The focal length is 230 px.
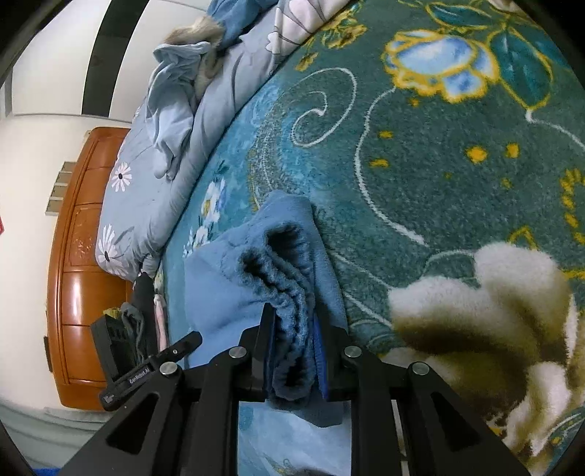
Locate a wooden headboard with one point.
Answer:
(76, 264)

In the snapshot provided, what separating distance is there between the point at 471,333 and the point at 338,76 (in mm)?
199

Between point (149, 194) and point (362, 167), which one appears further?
point (149, 194)

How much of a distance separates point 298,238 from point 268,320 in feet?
0.186

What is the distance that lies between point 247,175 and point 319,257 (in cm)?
15.0

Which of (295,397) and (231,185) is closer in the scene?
(295,397)

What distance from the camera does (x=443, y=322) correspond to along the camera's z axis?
0.085 m

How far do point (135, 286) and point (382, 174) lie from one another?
2.396 ft

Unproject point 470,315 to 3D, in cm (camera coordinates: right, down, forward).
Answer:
(7.8, 2.7, 7.6)

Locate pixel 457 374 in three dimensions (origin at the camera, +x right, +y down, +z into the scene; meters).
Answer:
(0.077, 0.056, 0.075)

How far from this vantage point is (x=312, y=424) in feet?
0.464

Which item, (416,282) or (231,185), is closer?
(416,282)

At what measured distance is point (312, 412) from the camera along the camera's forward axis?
110 mm

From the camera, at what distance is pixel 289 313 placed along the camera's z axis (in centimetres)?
11.6

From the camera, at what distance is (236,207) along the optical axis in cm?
25.3

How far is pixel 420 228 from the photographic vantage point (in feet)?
0.324

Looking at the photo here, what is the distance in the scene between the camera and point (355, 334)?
12.3cm

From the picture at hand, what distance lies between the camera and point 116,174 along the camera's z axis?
77.5 cm
